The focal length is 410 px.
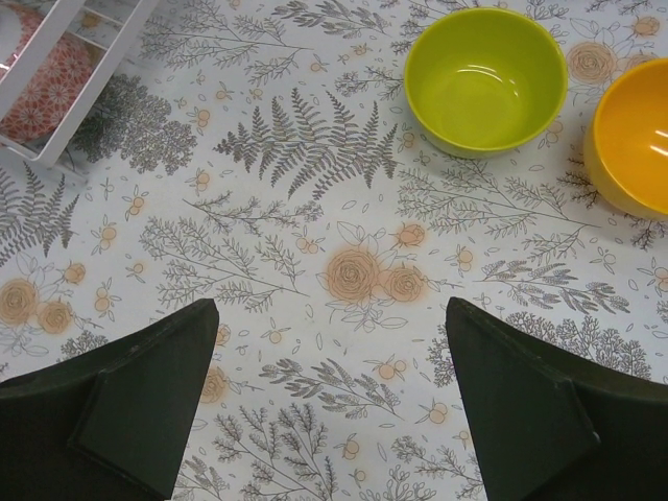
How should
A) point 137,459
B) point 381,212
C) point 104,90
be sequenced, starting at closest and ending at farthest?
point 137,459 < point 381,212 < point 104,90

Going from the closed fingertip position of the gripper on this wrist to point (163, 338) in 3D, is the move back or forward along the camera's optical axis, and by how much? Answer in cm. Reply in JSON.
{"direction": "back", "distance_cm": 4.6}

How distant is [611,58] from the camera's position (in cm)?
33.4

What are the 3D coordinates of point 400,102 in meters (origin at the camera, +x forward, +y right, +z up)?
(0.346, 0.056, 0.129)

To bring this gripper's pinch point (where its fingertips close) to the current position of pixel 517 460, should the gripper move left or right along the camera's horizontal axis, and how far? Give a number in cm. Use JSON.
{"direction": "right", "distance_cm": 4.2}

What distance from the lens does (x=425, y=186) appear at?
1.083ft

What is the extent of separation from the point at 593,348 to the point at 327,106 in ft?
0.922

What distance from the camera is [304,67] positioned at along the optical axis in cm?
36.2

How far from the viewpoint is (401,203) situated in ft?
1.082

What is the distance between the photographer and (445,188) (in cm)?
32.8

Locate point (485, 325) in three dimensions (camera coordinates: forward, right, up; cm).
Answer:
(11.2, 4.1, -1.9)

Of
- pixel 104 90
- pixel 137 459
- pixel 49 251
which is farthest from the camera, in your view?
pixel 104 90

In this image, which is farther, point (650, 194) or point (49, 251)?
point (49, 251)

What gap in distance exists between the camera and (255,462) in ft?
0.996

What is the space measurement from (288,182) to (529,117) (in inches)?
7.68

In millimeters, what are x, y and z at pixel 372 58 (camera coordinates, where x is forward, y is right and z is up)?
(357, 33, 172)

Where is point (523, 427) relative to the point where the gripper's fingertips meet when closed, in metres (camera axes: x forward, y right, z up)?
(-0.062, 0.042, -0.018)

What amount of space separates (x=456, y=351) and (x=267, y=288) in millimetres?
214

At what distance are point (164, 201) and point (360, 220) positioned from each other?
0.170 meters

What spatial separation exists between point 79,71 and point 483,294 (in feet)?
1.174

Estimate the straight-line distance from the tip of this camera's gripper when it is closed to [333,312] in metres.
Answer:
0.171

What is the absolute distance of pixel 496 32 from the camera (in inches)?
12.07

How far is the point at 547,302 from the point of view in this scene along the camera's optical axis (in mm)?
304

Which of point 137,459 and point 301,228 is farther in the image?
point 301,228

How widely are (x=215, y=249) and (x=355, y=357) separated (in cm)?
14.3

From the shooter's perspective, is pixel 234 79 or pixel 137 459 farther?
pixel 234 79

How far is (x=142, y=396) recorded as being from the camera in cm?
9.2
